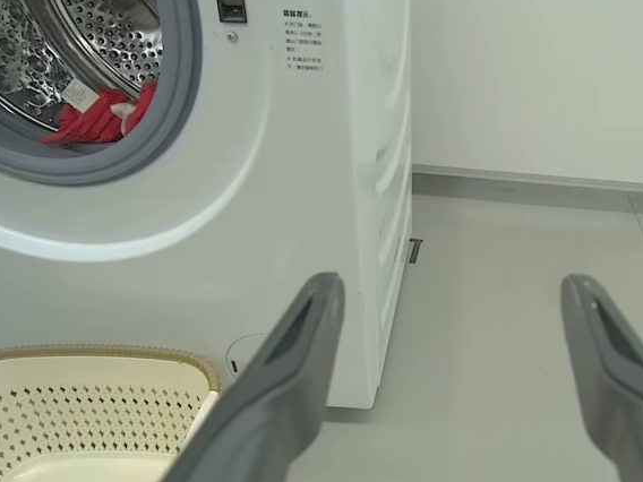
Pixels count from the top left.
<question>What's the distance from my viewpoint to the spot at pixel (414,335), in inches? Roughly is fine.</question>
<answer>30 in</answer>
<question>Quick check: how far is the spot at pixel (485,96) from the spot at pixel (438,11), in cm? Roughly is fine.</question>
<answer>17 cm</answer>
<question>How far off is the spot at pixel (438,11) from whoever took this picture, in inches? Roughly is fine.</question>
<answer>36 in</answer>
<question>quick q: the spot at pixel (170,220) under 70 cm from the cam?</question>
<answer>Yes</answer>
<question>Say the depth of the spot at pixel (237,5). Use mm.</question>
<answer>438 mm</answer>
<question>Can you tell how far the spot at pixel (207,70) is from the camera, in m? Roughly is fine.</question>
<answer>0.47 m</answer>
